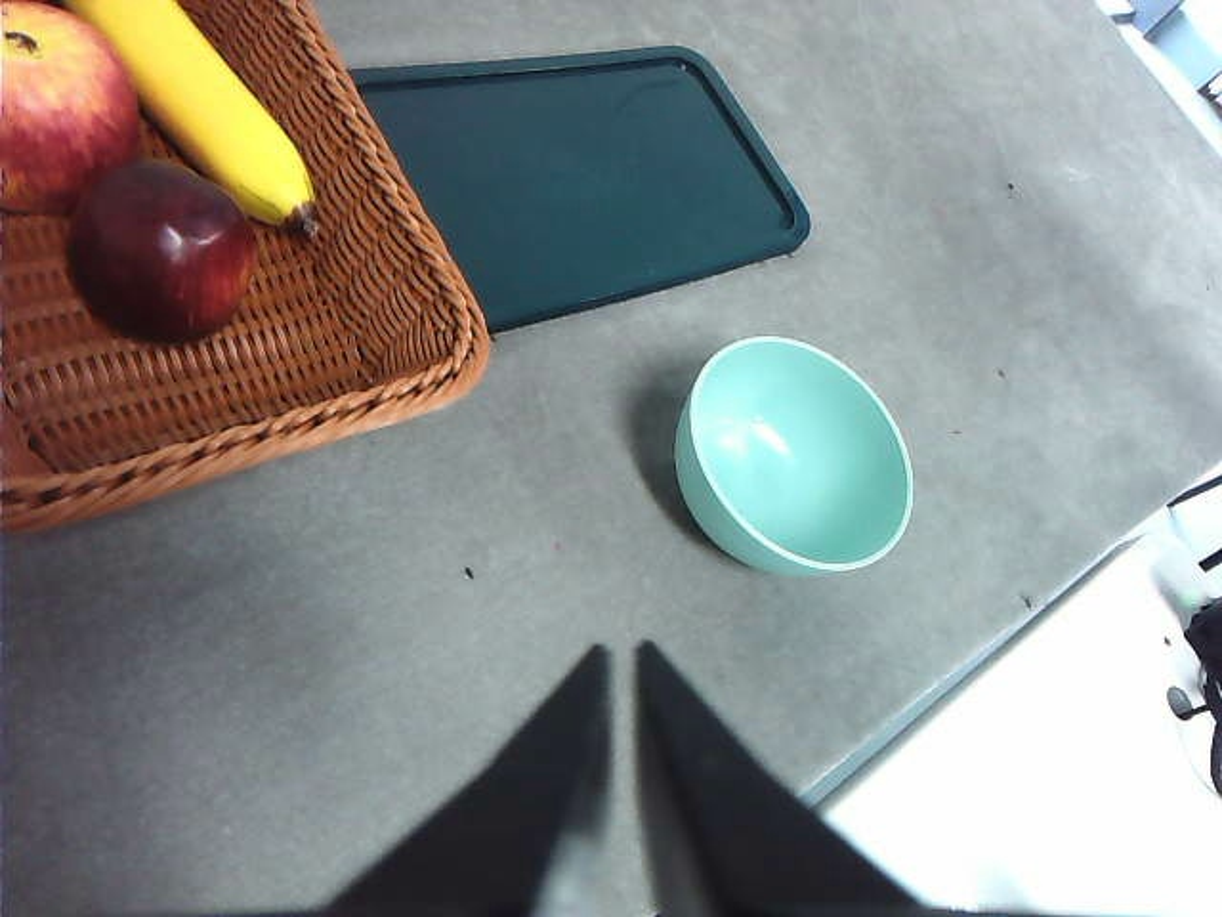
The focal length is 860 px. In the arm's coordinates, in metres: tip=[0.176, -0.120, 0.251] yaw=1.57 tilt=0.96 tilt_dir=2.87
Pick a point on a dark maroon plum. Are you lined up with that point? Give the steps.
Dark maroon plum: at (163, 247)
Going straight down, the gripper lands at: (403, 870)
Error right in the picture ~ -0.117 m
Error up in the picture ~ 0.185 m
Picture right, in the arm's axes = (cos(yaw), sin(yaw)) = (cos(1.57), sin(1.57)) = (0.001, 1.000)
Picture up, in the arm's axes = (-sin(yaw), cos(yaw)) = (-1.000, 0.001)
Move = error right * picture right + error up * picture up = -0.117 * (0.001, 1.000) + 0.185 * (-1.000, 0.001) = (-0.185, -0.117) m
Goal = tip + move = (0.176, -0.120) + (-0.185, -0.117) = (-0.009, -0.237) m
Distance to move = sqrt((-0.185)**2 + (-0.117)**2) = 0.219 m
Lined up (within 0.02 m)? 0.219 >= 0.02, so no
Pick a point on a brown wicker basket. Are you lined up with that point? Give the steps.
Brown wicker basket: at (289, 362)
Going straight down, the gripper lands at: (403, 870)
Error right in the picture ~ -0.075 m
Error up in the picture ~ 0.190 m
Picture right, in the arm's axes = (cos(yaw), sin(yaw)) = (cos(1.57), sin(1.57)) = (0.001, 1.000)
Picture up, in the arm's axes = (-sin(yaw), cos(yaw)) = (-1.000, 0.001)
Move = error right * picture right + error up * picture up = -0.075 * (0.001, 1.000) + 0.190 * (-1.000, 0.001) = (-0.190, -0.075) m
Goal = tip + move = (0.176, -0.120) + (-0.190, -0.075) = (-0.014, -0.195) m
Distance to move = sqrt((-0.190)**2 + (-0.075)**2) = 0.204 m
Lined up (within 0.02 m)? 0.204 >= 0.02, so no
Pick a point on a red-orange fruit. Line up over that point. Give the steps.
Red-orange fruit: at (60, 98)
Going straight down, the gripper lands at: (403, 870)
Error right in the picture ~ -0.161 m
Error up in the picture ~ 0.232 m
Picture right, in the arm's axes = (cos(yaw), sin(yaw)) = (cos(1.57), sin(1.57)) = (0.001, 1.000)
Picture up, in the arm's axes = (-sin(yaw), cos(yaw)) = (-1.000, 0.001)
Move = error right * picture right + error up * picture up = -0.161 * (0.001, 1.000) + 0.232 * (-1.000, 0.001) = (-0.232, -0.161) m
Goal = tip + move = (0.176, -0.120) + (-0.232, -0.161) = (-0.056, -0.281) m
Distance to move = sqrt((-0.232)**2 + (-0.161)**2) = 0.282 m
Lined up before moving (within 0.02 m)? 0.282 >= 0.02, so no
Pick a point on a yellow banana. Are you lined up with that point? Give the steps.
Yellow banana: at (201, 98)
Going straight down, the gripper lands at: (403, 870)
Error right in the picture ~ -0.126 m
Error up in the picture ~ 0.277 m
Picture right, in the arm's axes = (cos(yaw), sin(yaw)) = (cos(1.57), sin(1.57)) = (0.001, 1.000)
Picture up, in the arm's axes = (-sin(yaw), cos(yaw)) = (-1.000, 0.001)
Move = error right * picture right + error up * picture up = -0.126 * (0.001, 1.000) + 0.277 * (-1.000, 0.001) = (-0.277, -0.126) m
Goal = tip + move = (0.176, -0.120) + (-0.277, -0.126) = (-0.101, -0.246) m
Distance to move = sqrt((-0.277)**2 + (-0.126)**2) = 0.304 m
Lined up (within 0.02 m)? 0.304 >= 0.02, so no
